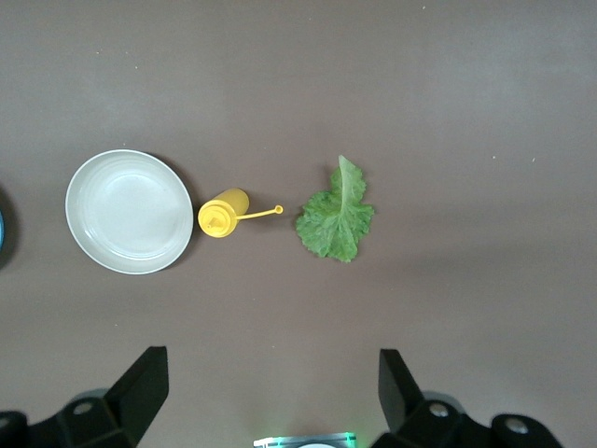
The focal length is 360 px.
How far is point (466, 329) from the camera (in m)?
0.644
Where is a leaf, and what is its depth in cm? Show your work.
Location: (334, 219)
Opposite edges: (314, 252), (364, 183)
Size in the image = sqrt((364 - 314)^2 + (252 - 183)^2) = 85 px
Physical size: about 13.8 cm
Depth = focal length * physical size / size in the image = 360 * 13.8 / 85 = 58.4 cm
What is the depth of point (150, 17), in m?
0.519
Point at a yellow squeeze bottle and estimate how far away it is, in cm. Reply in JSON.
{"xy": [220, 214], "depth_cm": 43.1}
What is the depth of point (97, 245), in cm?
58.0
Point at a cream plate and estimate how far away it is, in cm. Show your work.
Location: (129, 209)
Opposite edges: (70, 182), (188, 241)
Size in the image = sqrt((188 - 70)^2 + (241 - 182)^2) = 132 px
Physical size: about 19.7 cm
Depth = focal length * physical size / size in the image = 360 * 19.7 / 132 = 53.7 cm
